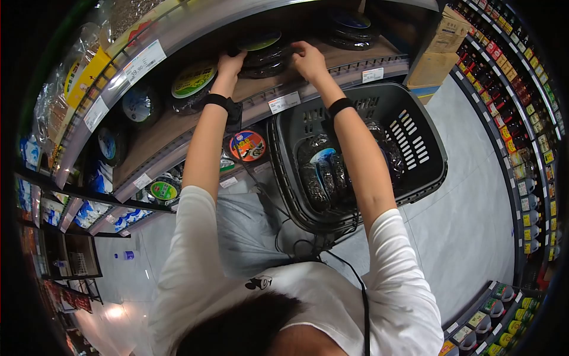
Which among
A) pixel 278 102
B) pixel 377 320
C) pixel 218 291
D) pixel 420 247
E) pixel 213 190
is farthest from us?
pixel 420 247

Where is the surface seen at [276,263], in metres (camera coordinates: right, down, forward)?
(-0.043, 0.233, 0.484)

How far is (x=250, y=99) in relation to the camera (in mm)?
412

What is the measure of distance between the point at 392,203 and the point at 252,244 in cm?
35.2

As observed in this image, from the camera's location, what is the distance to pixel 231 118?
348 mm

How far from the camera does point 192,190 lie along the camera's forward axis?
24.9cm

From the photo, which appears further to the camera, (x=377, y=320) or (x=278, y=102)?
(x=278, y=102)

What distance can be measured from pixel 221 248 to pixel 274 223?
0.376 m

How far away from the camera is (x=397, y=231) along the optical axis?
0.211 meters

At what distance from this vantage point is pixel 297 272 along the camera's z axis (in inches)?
13.02

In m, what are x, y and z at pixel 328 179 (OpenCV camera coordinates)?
(0.132, -0.009, 0.650)

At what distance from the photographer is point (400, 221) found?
22.2 centimetres

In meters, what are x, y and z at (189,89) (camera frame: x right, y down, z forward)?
(-0.283, -0.254, 0.400)

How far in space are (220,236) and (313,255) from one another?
0.257 m

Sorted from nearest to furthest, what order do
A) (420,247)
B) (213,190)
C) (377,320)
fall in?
(377,320)
(213,190)
(420,247)

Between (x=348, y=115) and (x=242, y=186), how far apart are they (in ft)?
2.425

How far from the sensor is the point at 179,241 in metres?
0.195

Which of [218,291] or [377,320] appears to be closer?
[377,320]

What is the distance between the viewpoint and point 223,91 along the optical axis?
0.300m

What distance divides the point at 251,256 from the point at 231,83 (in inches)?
16.20

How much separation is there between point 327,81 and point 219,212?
368 millimetres

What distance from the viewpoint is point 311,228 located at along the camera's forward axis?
43.0 centimetres

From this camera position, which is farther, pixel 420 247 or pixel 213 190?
pixel 420 247
